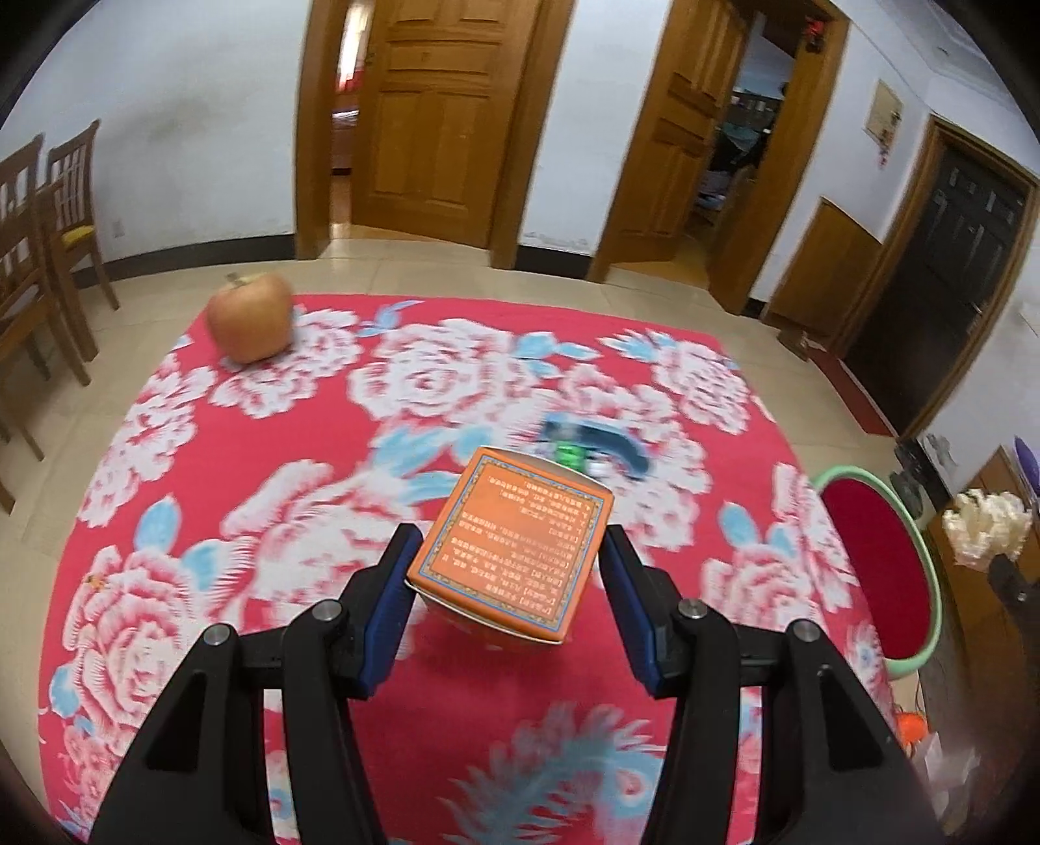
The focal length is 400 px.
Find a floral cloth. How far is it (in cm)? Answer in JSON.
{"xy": [240, 494], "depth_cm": 18.0}
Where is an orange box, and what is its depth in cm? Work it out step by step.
Pixel: (507, 556)
Edge pixels: (439, 515), (587, 574)
Span in pixels = √((587 - 439)² + (574 - 515)²) = 159 px
Actual span ≈ 4.2 cm
Depth = focal length · actual span / span in pixels = 400 · 4.2 / 159 = 10.6 cm
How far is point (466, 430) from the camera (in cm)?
24.5
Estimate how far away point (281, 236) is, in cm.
137.7
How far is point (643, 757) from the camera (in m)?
0.128
